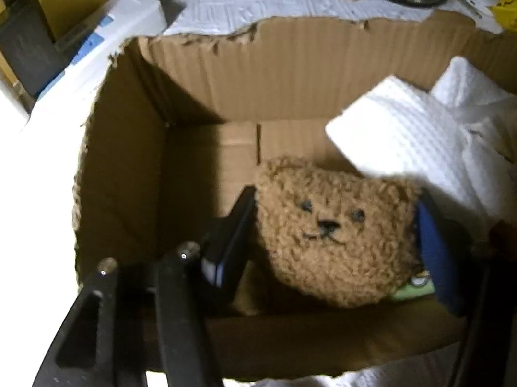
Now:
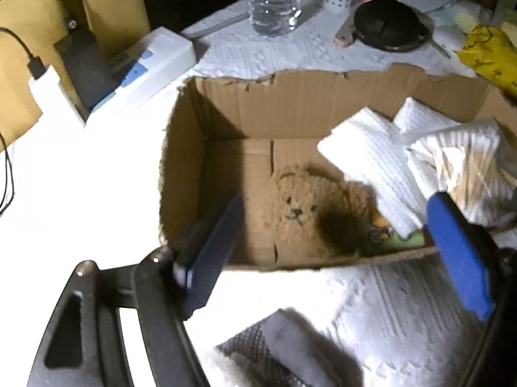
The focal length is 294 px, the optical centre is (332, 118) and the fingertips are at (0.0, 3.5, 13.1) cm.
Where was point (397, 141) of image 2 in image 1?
[440, 122]
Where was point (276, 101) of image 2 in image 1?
[263, 67]
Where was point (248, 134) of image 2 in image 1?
[225, 117]
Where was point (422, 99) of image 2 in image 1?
[472, 62]
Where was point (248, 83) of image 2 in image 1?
[216, 40]
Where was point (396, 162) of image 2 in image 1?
[446, 155]
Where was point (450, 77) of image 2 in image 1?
[505, 34]
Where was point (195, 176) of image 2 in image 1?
[150, 182]
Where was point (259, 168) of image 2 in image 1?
[240, 166]
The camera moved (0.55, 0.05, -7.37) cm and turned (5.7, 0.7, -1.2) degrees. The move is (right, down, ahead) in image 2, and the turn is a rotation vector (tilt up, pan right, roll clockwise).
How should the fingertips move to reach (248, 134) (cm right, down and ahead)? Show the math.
In image 1: (225, 117)
Lens distortion: small
With the camera's turn undone = (225, 117) rotated by (-5.7, -0.7, 1.2) degrees = (220, 144)
Disparity in x = 220 − 248 = -28 px
Pixels from centre = 220 − 332 = -112 px
Depth = (focal length × move right − pixels from centre × move ahead) / disparity = (294 × 0.55 − (-112) × (-7.37)) / (-28) = (161.7 − 825.44) / (-28) = -663.74 / (-28) = 23.7 cm
Right of the camera ≈ -7.0 cm
Down from the camera ≈ 1.3 cm
Offset = (right, down, depth) − fingertips = (-7.0, 1.3, 23.7) − (0.0, 3.5, 13.1) = (-7.0, -2.2, 10.6) cm
Between the fingers? no
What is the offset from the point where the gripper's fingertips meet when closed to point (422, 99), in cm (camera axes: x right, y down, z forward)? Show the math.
In image 1: (472, 62)
Lens distortion: too large to triangulate
Depth ≈ 23.7 cm
Right of the camera ≈ 7.6 cm
Down from the camera ≈ -1.6 cm
Offset = (right, down, depth) − fingertips = (7.6, -1.6, 23.7) − (0.0, 3.5, 13.1) = (7.6, -5.1, 10.6) cm
Between the fingers? no
